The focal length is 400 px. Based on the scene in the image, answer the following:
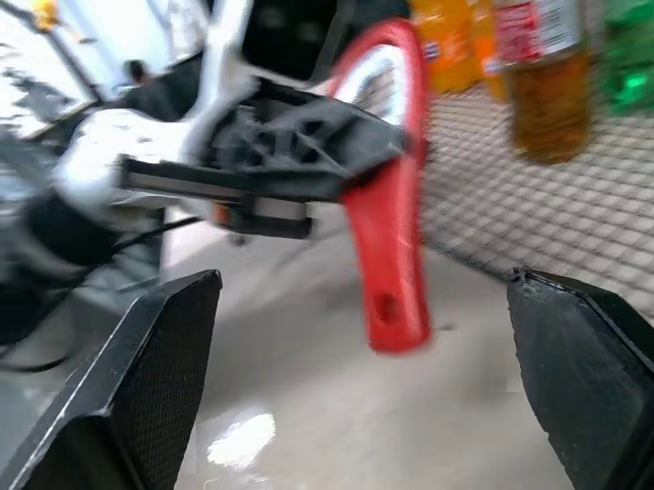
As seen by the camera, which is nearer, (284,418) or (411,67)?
(411,67)

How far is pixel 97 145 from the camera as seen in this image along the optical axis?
0.239m

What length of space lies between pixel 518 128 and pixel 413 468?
0.760 feet

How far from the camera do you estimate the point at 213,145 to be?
0.176 m

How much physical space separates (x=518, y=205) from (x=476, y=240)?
0.039 metres

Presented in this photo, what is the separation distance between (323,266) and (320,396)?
10.4cm

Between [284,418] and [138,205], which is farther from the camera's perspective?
[138,205]

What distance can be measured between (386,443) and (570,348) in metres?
0.129

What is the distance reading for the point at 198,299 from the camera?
8.7 centimetres

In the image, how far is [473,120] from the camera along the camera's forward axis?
1.200ft

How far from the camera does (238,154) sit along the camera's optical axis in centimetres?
15.7

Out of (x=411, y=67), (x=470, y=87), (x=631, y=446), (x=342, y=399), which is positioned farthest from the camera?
(x=470, y=87)

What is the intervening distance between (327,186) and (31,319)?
274 millimetres

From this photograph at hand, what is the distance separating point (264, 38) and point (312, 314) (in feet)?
0.535

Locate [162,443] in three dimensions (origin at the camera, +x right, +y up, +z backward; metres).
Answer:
(-0.026, -0.033, -0.067)

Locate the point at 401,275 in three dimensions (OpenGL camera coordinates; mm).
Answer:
(19, -7, -94)

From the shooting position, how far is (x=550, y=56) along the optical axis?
0.242 metres

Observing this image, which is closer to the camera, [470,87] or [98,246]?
[98,246]

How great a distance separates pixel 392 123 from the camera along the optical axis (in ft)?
0.339

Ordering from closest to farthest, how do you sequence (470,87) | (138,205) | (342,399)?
(342,399)
(138,205)
(470,87)

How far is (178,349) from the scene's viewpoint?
74 millimetres

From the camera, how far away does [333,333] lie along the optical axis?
0.793ft

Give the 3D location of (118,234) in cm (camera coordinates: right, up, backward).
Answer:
(-13.8, 0.7, -27.4)
